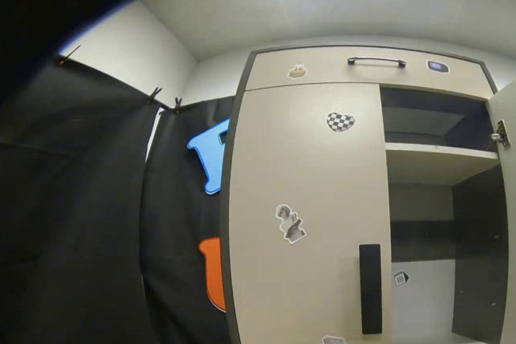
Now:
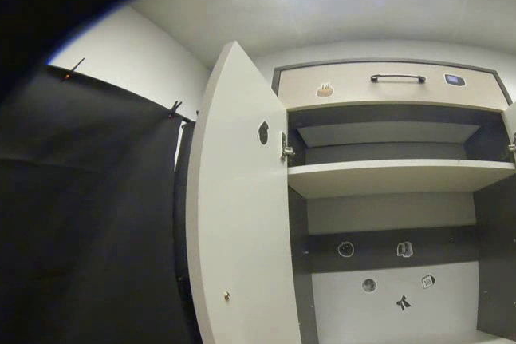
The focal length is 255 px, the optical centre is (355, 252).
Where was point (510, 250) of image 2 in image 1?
[489, 247]
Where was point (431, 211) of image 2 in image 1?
[411, 207]
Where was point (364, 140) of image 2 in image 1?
hidden
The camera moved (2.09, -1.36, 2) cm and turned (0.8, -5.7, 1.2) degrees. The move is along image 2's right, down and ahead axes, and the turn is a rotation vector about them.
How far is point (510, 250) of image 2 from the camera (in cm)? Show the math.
Same point in image 1: (489, 247)
Lens distortion: too large to triangulate
Estimated depth ≈ 50.3 cm
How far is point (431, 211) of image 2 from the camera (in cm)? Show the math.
Same point in image 1: (411, 207)
Lens distortion: too large to triangulate
Estimated depth ≈ 69.5 cm
